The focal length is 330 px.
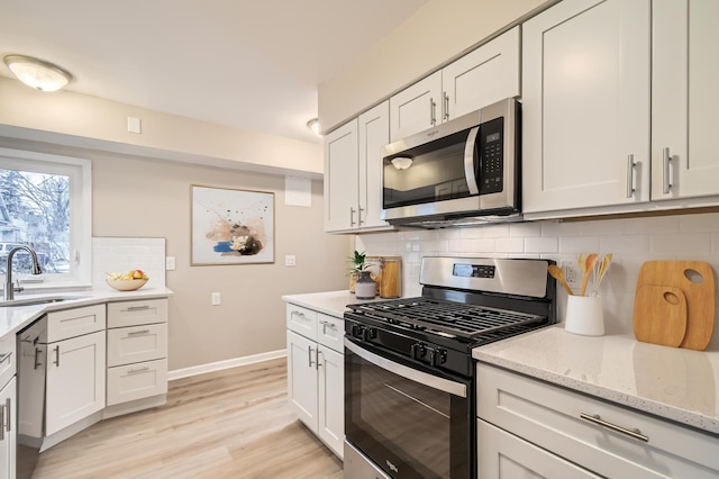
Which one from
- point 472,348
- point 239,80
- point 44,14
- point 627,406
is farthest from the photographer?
point 239,80

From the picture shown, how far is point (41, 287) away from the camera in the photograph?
2588 millimetres

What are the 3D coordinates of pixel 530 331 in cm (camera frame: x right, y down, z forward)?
(67, 36, 128)

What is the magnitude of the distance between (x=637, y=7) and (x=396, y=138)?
3.60ft

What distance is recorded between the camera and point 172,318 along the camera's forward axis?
10.4 ft

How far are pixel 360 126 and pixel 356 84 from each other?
273 millimetres

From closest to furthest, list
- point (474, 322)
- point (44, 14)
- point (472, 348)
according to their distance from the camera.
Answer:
point (472, 348)
point (474, 322)
point (44, 14)

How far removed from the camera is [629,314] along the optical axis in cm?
122

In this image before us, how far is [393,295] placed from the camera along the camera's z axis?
7.16 feet

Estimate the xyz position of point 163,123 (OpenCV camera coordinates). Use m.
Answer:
(-1.71, -1.01, 2.85)

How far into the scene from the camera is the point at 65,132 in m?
2.44

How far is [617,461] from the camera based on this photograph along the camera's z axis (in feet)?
2.52

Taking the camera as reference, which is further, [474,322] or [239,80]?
[239,80]

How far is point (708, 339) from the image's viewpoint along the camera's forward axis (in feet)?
3.31

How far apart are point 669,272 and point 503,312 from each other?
610 mm

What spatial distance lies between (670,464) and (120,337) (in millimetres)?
2985

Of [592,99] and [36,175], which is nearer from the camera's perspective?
[592,99]

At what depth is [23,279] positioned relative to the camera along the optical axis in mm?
2561

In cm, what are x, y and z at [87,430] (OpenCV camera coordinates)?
(-189, 132, 226)

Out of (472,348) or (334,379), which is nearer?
(472,348)

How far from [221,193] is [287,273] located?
1143 millimetres

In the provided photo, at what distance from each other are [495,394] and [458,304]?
0.75 meters

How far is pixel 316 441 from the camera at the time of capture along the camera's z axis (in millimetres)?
2121
